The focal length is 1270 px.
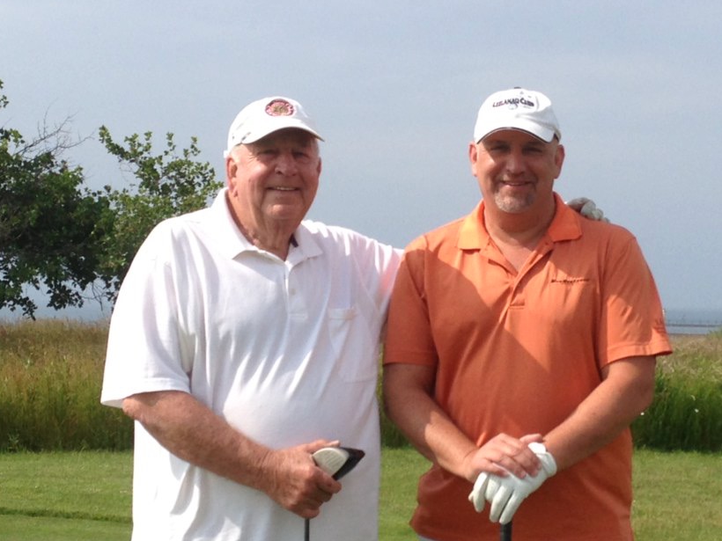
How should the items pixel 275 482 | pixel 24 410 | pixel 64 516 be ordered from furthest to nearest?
pixel 24 410 > pixel 64 516 > pixel 275 482

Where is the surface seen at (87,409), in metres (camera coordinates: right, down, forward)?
(-2.26, 1.15, 10.58)

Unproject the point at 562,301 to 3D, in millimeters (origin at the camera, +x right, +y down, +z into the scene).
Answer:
(530, 81, 3336)

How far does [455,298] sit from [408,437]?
0.43m

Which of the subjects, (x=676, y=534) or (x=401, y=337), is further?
(x=676, y=534)

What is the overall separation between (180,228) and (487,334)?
0.86 m

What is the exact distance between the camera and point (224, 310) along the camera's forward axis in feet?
10.5

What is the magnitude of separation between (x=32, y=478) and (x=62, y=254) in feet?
46.3

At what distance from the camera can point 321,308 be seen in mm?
3318

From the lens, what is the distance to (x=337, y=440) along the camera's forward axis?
3267 mm

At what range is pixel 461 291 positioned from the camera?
3.42 m

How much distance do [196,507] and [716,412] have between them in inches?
368

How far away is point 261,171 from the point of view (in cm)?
332

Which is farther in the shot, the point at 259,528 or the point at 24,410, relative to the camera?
the point at 24,410

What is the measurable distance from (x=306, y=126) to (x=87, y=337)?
12.7m

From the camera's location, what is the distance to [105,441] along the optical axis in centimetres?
1052

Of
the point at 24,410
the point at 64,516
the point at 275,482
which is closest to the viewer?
the point at 275,482

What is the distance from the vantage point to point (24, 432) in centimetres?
1042

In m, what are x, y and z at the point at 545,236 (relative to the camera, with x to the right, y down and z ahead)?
(0.51, -0.09, 3.46)

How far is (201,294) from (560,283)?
3.10 feet

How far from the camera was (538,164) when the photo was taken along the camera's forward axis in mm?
3400

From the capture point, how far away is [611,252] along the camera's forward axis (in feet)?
11.2
